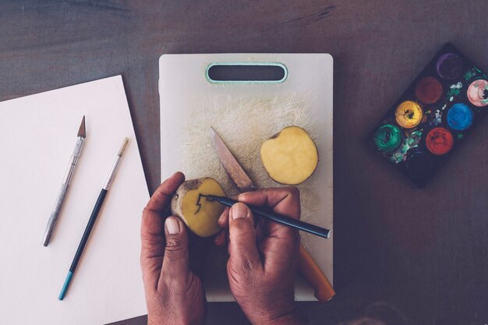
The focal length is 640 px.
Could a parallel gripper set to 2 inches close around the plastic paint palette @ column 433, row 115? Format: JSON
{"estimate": false}
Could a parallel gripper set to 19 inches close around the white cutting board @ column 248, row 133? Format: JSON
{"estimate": true}
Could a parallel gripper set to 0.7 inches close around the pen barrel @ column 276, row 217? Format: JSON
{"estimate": true}
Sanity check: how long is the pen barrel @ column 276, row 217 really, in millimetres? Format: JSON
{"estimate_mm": 124}
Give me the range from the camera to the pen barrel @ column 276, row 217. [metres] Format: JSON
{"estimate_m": 0.628}
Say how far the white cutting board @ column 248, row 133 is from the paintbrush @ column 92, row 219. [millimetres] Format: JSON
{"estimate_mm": 194}
